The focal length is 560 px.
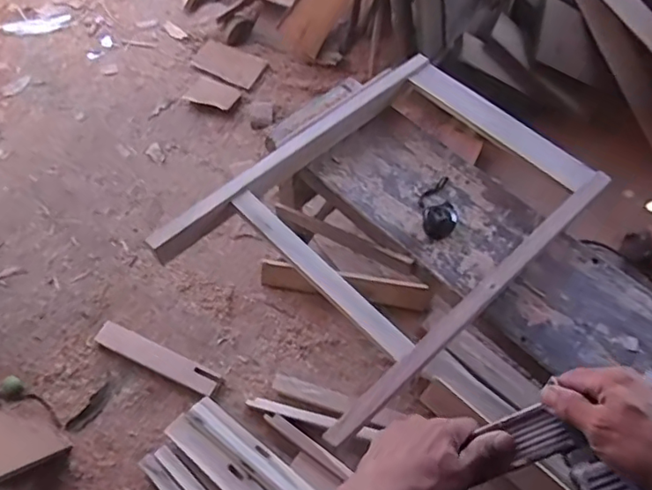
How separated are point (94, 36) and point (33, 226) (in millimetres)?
904

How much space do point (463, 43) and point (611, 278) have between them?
100.4 centimetres

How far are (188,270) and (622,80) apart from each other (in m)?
1.527

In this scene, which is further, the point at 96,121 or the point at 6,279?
the point at 96,121

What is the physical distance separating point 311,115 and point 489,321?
23.32 inches

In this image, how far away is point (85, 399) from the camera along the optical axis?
4.690 feet

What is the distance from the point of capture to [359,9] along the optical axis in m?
2.004

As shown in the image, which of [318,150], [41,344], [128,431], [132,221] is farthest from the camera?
[132,221]

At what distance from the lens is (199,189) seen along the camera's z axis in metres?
1.758

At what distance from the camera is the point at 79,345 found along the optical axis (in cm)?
151.3

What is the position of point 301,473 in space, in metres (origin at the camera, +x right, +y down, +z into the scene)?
(-0.056, 0.525, 1.281)

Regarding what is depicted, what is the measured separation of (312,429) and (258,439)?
5.15 inches

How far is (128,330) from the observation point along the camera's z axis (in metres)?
1.489

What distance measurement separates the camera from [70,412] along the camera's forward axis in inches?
55.55

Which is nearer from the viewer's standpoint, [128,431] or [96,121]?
[128,431]

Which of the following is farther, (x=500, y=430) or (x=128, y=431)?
(x=128, y=431)

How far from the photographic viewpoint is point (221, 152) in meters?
1.842

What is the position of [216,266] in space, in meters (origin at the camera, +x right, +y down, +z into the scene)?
(-0.326, 0.064, 1.657)

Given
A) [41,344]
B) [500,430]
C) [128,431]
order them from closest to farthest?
[500,430], [128,431], [41,344]

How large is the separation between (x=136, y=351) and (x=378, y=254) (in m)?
0.727

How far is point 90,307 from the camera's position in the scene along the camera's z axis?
5.109 ft

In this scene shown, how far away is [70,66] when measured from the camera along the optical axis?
82.04 inches

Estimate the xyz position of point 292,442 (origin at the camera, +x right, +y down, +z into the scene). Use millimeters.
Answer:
(-79, 473, 1333)
